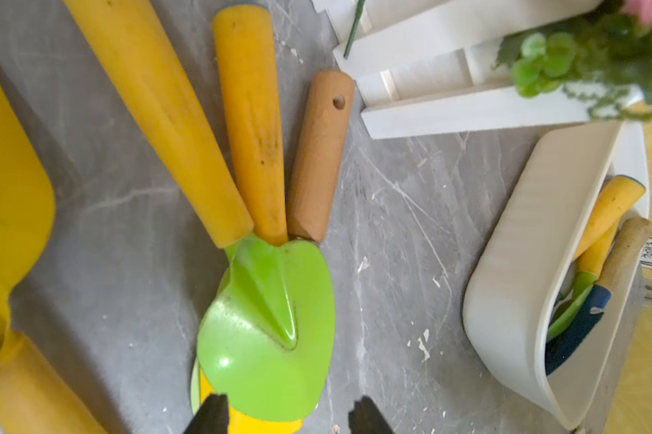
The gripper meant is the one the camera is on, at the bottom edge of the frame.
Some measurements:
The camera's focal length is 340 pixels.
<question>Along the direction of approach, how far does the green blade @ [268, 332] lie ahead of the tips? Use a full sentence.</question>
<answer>Looking down the gripper's axis, the fingertips are behind the green blade @ [268, 332] by 4.7 centimeters.</answer>
